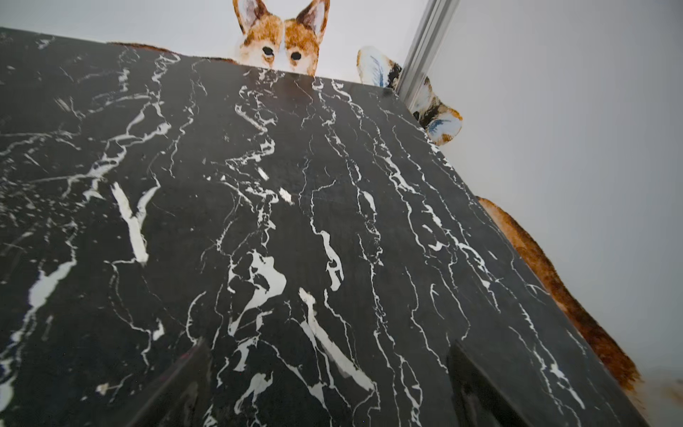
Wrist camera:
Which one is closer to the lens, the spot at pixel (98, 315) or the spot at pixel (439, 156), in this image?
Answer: spot at pixel (98, 315)
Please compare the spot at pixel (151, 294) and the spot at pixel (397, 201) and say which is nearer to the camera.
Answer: spot at pixel (151, 294)
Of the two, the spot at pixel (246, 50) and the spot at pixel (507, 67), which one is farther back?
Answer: spot at pixel (246, 50)
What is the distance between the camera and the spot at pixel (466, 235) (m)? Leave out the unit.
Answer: 0.248
